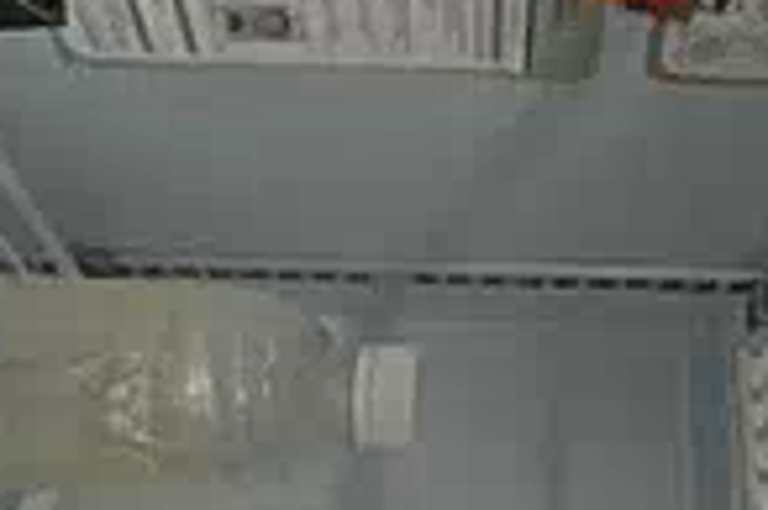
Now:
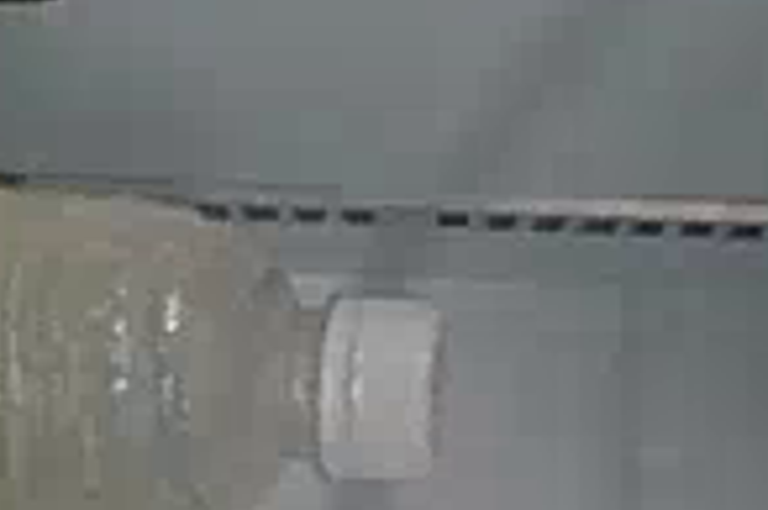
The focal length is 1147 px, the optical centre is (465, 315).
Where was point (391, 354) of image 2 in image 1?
[394, 377]
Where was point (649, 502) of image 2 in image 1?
[569, 476]
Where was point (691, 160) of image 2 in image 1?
[591, 236]
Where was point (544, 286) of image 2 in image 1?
[493, 322]
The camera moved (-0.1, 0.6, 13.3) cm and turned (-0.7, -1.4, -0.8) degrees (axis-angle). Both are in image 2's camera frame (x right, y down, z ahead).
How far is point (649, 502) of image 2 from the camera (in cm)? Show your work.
Match in image 1: (569, 476)
Lens distortion: small
With the camera's turn undone = (569, 476) rotated by (0.7, 1.4, 0.8) degrees = (595, 464)
Shift in x = 595 - 649 = -54 px
Pixels from centre = 595 - 465 = 130 px
Depth = (focal length · move right - pixels from centre · move ahead) / shift = (1147 · (-0.1) - 130 · 13.3) / (-54) = (-114.7 - 1729) / (-54) = -1843.7 / (-54) = 34.1 cm
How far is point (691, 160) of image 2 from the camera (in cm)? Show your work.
Match in image 1: (591, 236)
Lens distortion: small
With the camera's turn undone = (591, 236) rotated by (0.7, 1.4, 0.8) degrees = (621, 224)
Shift in x = 621 - 691 = -70 px
Pixels from centre = 621 - 465 = 156 px
Depth = (focal length · move right - pixels from centre · move ahead) / shift = (1147 · (-0.1) - 156 · 13.3) / (-70) = (-114.7 - 2074.8) / (-70) = -2189.5 / (-70) = 31.3 cm
